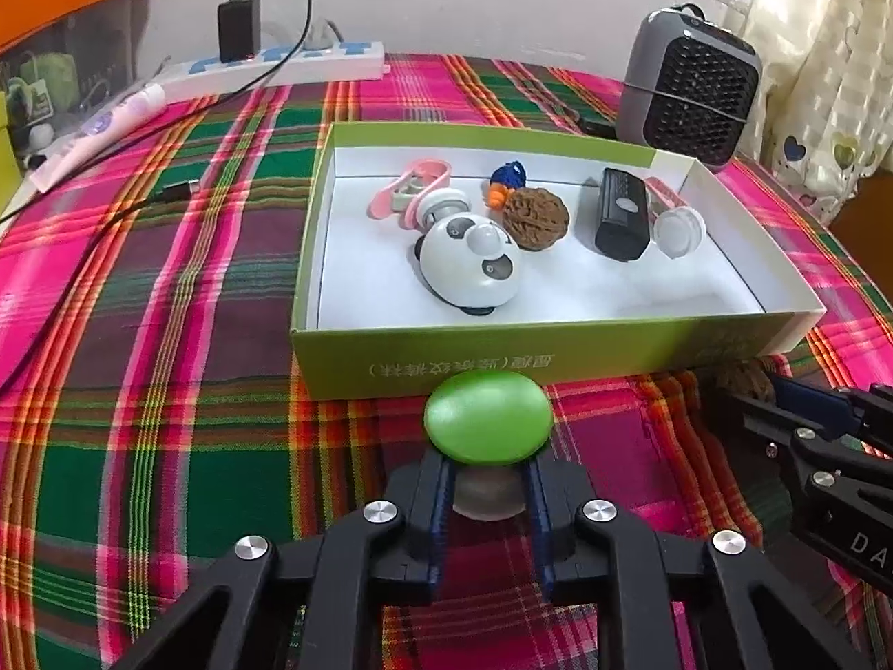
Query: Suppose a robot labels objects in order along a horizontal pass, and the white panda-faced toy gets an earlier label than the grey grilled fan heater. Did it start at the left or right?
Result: left
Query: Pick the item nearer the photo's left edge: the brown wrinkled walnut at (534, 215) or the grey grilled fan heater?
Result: the brown wrinkled walnut
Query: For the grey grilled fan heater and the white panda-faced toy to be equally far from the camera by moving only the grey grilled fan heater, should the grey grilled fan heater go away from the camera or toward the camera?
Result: toward the camera
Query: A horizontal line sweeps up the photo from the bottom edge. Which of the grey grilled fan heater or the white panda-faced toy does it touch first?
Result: the white panda-faced toy
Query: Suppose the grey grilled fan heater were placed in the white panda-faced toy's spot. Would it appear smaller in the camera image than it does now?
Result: no
